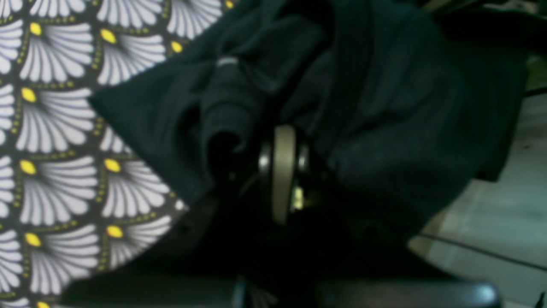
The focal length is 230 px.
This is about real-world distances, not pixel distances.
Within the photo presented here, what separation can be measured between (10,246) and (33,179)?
0.022m

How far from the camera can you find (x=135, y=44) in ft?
0.284

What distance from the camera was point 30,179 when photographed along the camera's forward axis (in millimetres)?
75

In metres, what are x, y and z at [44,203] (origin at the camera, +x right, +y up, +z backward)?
(-0.078, -0.016, -0.077)

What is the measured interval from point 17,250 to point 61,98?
0.052m

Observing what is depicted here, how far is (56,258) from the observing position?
78 millimetres

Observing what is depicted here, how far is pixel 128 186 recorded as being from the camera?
0.086 m

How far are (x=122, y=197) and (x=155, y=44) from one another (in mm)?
60

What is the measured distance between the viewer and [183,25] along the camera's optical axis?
9.3 cm

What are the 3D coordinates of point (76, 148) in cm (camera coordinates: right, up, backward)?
(-7.0, 0.3, -8.0)

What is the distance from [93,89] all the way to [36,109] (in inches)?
0.70

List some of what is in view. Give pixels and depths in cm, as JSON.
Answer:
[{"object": "patterned cover", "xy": [55, 128], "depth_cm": 7.8}]

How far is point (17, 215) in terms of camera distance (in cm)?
7.4

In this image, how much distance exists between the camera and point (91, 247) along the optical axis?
82 millimetres

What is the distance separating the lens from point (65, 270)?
0.079m
